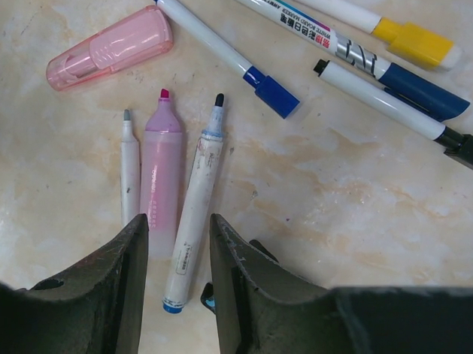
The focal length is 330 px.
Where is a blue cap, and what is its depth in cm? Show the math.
Pixel: (271, 91)
Endpoints: (246, 72), (293, 111)
Apparent span = sqrt((293 - 246)^2 + (111 - 72)^2) = 61 px
Real span ≈ 3.3 cm
Depth = focal length * real span / apparent span = 330 * 3.3 / 61 = 17.9 cm
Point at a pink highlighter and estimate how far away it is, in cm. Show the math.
Pixel: (135, 40)
Endpoints: (98, 33), (117, 71)
Apparent span = sqrt((117 - 98)^2 + (71 - 33)^2) = 42 px
Real span ≈ 2.4 cm
Depth = focal length * real span / apparent span = 330 * 2.4 / 42 = 18.9 cm
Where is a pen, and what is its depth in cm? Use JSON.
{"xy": [437, 102], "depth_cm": 16.0}
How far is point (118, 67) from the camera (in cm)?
19.6
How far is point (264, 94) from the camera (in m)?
0.176
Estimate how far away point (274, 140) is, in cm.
19.1
